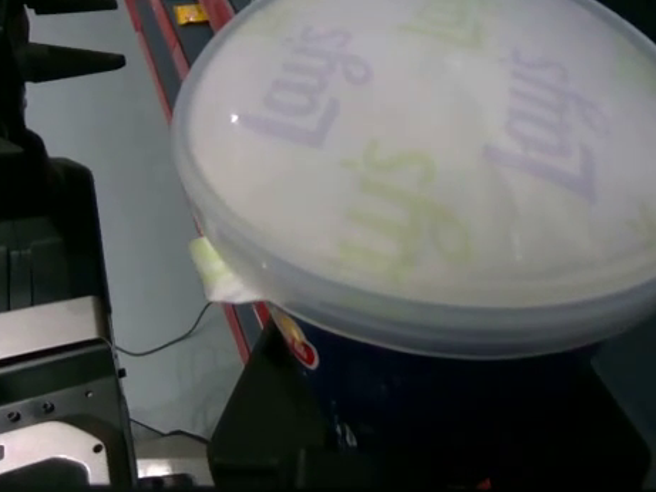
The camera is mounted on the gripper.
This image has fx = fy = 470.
[INFO] far object the point at [17, 221] vs the point at [160, 346]: The point at [160, 346]
[INFO] distance the point at [141, 378] to the point at [160, 346]: 8.5 cm
[INFO] estimated depth of the point at [84, 292]: 48.7 cm
